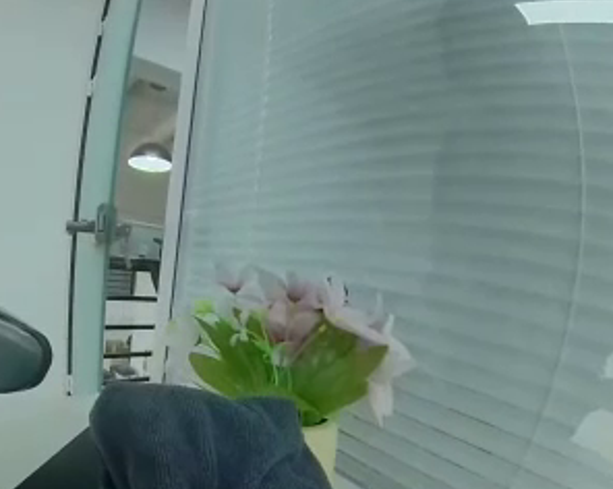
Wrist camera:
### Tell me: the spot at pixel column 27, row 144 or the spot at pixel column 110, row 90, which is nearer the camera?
The spot at pixel column 110, row 90.

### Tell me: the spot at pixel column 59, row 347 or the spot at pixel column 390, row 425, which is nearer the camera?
The spot at pixel column 390, row 425.

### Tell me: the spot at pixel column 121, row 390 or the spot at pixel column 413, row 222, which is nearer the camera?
The spot at pixel column 121, row 390.

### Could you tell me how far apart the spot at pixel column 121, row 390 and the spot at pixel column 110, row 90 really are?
66.2 centimeters.

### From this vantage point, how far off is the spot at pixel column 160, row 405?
9.0 centimeters.

